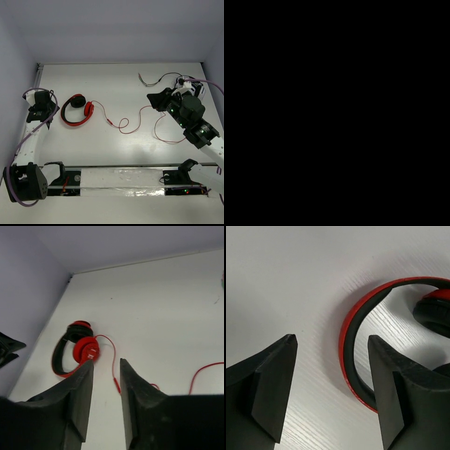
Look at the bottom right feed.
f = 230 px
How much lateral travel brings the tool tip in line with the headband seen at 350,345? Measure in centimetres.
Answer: 2 to the right
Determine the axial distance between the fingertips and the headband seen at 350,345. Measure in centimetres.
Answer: 5
